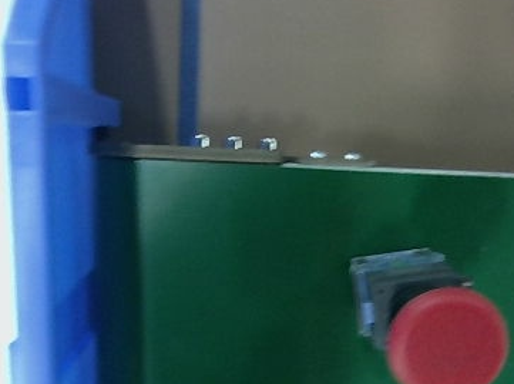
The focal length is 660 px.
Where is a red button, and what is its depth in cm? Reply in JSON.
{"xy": [447, 340], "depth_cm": 22.6}
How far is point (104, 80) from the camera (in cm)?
33.5
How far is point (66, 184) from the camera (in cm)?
23.3
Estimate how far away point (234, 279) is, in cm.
27.9
